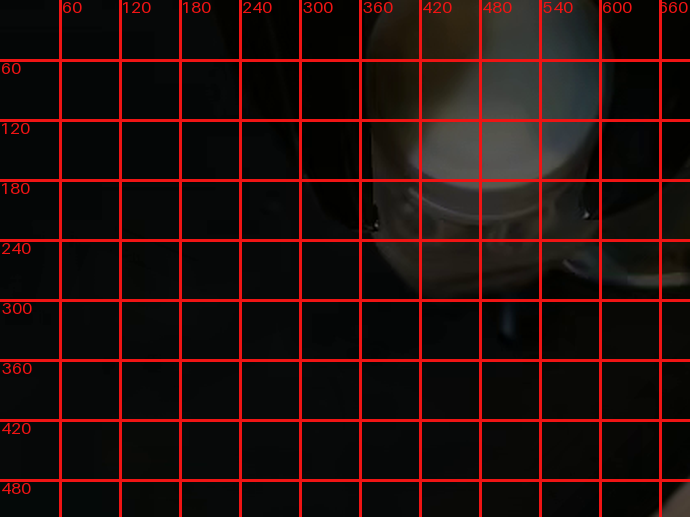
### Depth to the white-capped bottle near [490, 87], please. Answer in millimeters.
98

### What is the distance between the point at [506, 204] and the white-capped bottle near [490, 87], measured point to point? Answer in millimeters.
18

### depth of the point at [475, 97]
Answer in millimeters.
99

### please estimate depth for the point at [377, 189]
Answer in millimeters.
105

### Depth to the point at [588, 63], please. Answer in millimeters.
95

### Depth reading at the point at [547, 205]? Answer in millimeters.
100

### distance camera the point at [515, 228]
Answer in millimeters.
105

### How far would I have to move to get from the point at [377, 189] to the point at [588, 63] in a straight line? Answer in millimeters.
37

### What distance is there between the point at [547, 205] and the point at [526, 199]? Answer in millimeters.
5

